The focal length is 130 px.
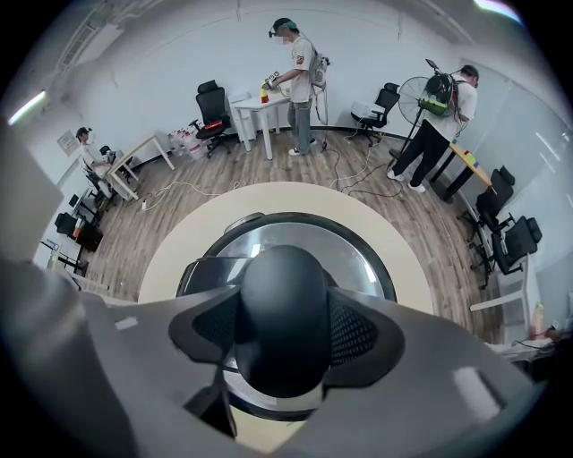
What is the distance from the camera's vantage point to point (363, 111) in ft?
5.365

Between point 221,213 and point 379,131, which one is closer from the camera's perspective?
point 221,213

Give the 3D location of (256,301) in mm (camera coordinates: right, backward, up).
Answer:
(-22, -94, -60)

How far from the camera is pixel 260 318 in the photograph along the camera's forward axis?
9.2 cm

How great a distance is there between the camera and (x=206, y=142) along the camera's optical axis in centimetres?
222.2

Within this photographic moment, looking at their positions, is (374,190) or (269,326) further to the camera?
(374,190)

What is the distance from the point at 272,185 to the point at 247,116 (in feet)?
7.339

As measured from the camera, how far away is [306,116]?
4.512 ft

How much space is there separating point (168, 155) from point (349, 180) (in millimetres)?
4010

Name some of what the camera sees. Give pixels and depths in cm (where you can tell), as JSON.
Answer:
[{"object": "small white desk", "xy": [255, 108], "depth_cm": 124.8}, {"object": "black oval knob", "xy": [284, 304], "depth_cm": 9.2}, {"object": "backpack", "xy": [439, 93]}, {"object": "black-and-steel lid", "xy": [357, 251]}]

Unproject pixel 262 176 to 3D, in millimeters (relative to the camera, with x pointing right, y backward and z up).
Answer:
(-301, -1718, 630)

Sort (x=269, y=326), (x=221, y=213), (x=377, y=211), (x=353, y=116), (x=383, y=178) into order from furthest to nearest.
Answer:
(x=353, y=116), (x=383, y=178), (x=377, y=211), (x=221, y=213), (x=269, y=326)

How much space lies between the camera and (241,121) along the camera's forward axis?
1655 millimetres

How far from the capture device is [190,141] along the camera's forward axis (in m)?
1.848

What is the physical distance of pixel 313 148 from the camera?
1.989 m

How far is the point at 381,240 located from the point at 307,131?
5.650ft

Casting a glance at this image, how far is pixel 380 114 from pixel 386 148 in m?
0.700

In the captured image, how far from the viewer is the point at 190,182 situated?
1.819 m
